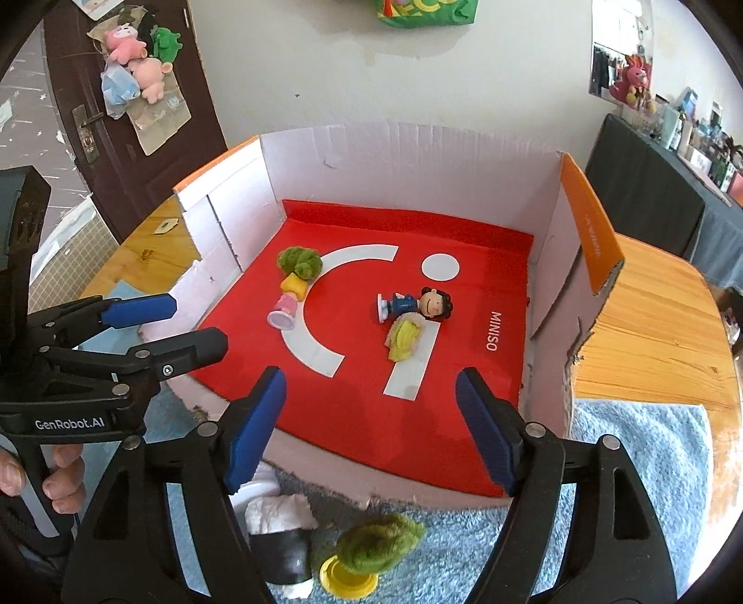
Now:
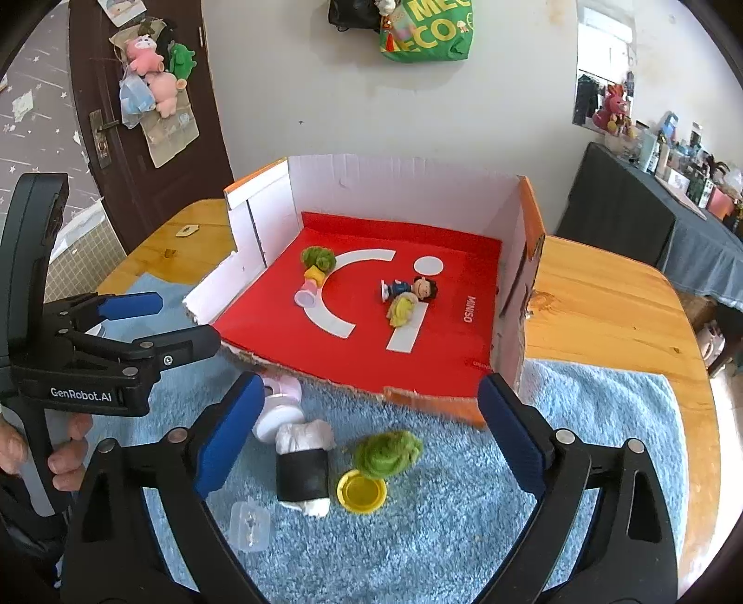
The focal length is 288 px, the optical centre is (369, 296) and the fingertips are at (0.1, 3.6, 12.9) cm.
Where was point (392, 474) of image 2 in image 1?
[383, 570]
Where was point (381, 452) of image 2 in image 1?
[368, 555]
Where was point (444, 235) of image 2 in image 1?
[461, 226]
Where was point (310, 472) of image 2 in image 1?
[288, 554]
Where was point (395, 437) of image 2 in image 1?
[387, 535]
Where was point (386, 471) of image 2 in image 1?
[375, 569]
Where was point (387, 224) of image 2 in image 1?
[388, 212]
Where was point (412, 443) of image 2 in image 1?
[410, 532]
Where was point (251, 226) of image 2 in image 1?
[216, 226]
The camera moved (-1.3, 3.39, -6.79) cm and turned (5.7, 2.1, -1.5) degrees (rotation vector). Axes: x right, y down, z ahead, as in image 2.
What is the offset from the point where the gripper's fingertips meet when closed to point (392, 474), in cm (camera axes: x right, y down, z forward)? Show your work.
In image 1: (383, 570)
Lens distortion: too large to triangulate
Depth by eye: about 14.1 cm
Right of the camera: about 1.3 cm
Down from the camera: about 10.2 cm
Offset = (right, down, depth) - fingertips = (1.3, 10.2, 14.1) - (0.1, 3.6, 12.9) = (1.2, 6.6, 1.2) cm
If I closed now, would that point be between the fingertips? no
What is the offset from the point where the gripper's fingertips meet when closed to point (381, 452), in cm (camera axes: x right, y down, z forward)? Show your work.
In image 1: (368, 555)
Lens distortion: too large to triangulate
Depth by eye: about 14.4 cm
Right of the camera: about 0.7 cm
Down from the camera: about 8.8 cm
Offset = (right, down, depth) - fingertips = (0.7, 8.8, 14.4) - (0.1, 3.6, 12.9) = (0.6, 5.2, 1.5) cm
If I closed now, would that point be between the fingertips? no
